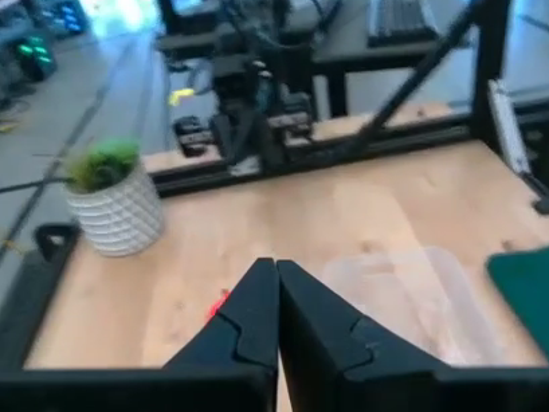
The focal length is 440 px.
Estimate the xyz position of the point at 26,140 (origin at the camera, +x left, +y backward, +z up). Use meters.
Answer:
(1.972, -3.287, 0.523)

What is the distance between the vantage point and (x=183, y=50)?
1139mm

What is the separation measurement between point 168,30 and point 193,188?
0.613m

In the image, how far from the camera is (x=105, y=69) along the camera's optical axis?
173.58 inches

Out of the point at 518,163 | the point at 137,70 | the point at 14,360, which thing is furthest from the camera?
the point at 137,70

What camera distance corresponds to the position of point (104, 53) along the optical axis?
15.978 ft

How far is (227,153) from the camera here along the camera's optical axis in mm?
517

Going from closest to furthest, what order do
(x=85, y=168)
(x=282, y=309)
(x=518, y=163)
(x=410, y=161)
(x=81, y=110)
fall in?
1. (x=282, y=309)
2. (x=85, y=168)
3. (x=518, y=163)
4. (x=410, y=161)
5. (x=81, y=110)

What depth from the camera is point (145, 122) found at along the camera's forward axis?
317.4 centimetres

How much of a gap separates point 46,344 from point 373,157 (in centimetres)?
59.7

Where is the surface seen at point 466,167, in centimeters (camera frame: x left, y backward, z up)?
(-30.8, -72.6, 6.3)

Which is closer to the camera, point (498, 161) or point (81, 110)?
point (498, 161)

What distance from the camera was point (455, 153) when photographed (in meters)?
0.762

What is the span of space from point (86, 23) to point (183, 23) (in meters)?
4.751

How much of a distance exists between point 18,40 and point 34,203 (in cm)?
270.2

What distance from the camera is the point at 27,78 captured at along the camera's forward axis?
176.39 inches

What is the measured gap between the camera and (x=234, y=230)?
2.249 feet

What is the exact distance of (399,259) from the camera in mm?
586

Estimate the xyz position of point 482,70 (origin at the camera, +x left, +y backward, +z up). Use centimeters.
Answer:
(-32.8, -71.3, 21.5)

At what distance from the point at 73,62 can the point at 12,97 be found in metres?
0.928

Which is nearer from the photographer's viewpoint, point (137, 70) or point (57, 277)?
point (57, 277)

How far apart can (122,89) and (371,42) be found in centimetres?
330.4

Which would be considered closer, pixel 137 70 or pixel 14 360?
pixel 14 360
